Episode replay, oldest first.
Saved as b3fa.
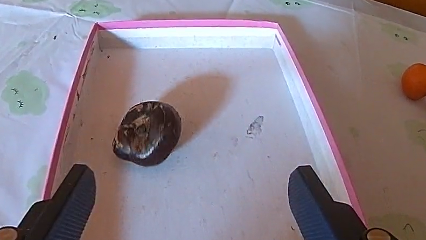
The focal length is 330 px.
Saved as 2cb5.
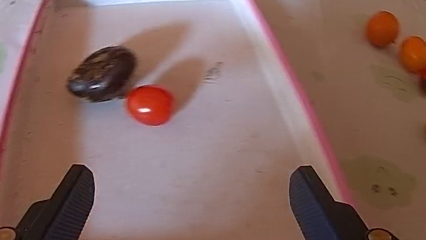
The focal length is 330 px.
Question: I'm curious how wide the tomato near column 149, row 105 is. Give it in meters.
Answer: 0.032 m

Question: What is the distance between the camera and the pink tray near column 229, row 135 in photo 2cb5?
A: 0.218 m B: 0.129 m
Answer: A

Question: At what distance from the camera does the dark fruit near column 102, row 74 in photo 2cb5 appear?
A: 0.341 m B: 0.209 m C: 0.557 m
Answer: B

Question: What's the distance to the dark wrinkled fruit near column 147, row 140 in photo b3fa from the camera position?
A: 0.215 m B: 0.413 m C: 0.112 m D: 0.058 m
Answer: A

